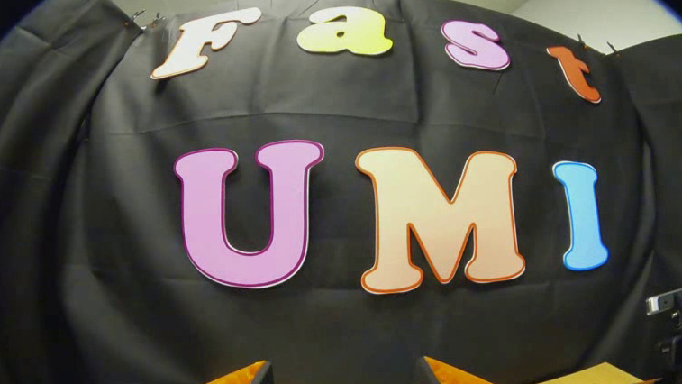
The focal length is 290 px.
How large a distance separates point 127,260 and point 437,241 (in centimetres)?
65.1

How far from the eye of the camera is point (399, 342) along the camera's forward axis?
447mm

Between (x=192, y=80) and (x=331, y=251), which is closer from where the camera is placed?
(x=331, y=251)

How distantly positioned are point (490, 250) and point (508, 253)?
4.1 cm

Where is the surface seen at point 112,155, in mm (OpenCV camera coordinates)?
(-587, -141, 571)

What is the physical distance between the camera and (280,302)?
46.8cm

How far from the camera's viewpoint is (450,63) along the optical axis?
2.023 feet

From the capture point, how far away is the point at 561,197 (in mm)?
494

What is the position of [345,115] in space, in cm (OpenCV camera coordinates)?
(0.8, -17.6, 56.6)

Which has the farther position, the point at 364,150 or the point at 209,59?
the point at 209,59

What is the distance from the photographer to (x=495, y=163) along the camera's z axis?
52.3 cm

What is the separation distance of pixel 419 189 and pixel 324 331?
0.337 metres

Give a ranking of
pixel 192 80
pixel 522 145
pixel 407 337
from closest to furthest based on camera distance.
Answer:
pixel 407 337 < pixel 522 145 < pixel 192 80

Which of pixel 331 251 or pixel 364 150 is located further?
pixel 364 150

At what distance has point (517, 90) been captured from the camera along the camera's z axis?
0.578m

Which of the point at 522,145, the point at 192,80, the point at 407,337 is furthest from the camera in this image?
the point at 192,80

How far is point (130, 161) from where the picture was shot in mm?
564

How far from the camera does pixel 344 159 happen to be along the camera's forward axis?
534mm

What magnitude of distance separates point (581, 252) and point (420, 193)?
1.324 ft

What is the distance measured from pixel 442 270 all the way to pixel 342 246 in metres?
0.184

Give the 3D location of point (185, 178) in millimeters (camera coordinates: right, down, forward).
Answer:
(-321, -43, 538)

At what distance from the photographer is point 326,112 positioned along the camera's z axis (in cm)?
56.9

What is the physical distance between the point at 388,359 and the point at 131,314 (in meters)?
0.575
